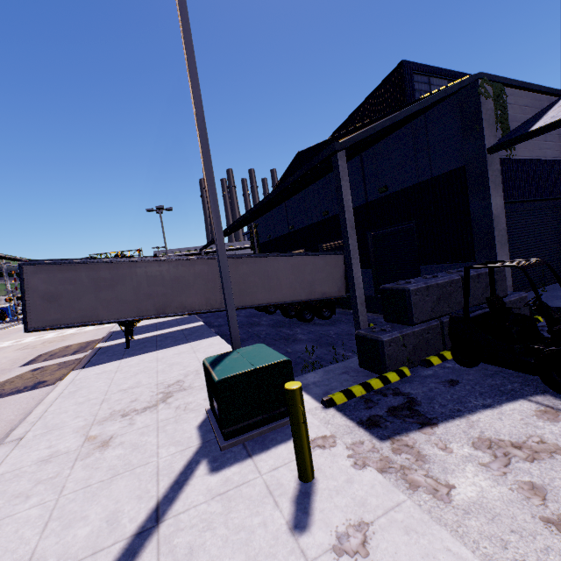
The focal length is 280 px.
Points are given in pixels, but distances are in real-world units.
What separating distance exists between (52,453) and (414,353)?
753 cm

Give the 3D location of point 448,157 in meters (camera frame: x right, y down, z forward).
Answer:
(6.30, -4.62, 10.52)

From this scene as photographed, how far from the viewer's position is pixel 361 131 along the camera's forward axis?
7184mm

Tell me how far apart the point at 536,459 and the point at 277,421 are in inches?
136

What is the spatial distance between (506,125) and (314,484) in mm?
12716

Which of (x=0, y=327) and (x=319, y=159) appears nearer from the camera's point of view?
(x=319, y=159)

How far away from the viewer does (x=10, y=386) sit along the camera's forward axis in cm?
1033

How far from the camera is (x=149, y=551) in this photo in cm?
285

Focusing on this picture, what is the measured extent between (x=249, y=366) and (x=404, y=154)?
1183cm

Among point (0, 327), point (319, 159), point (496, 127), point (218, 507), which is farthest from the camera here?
point (0, 327)

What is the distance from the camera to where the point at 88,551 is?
2.95m

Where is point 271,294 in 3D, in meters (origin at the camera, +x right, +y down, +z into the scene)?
(-0.50, 0.73, 15.10)

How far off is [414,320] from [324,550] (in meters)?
5.20

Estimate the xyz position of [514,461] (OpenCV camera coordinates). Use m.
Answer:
(2.90, 2.24, 3.47)

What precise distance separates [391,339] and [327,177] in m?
13.5

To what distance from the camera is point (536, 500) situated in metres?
2.93

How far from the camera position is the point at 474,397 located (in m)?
4.97

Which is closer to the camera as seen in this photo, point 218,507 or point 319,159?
point 218,507

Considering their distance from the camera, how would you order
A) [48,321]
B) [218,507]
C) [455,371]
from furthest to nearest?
1. [48,321]
2. [455,371]
3. [218,507]

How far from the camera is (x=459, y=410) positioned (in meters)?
4.66

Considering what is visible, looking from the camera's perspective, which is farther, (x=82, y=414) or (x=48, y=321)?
(x=48, y=321)

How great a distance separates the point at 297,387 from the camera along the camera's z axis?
339cm

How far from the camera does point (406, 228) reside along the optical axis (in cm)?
1300
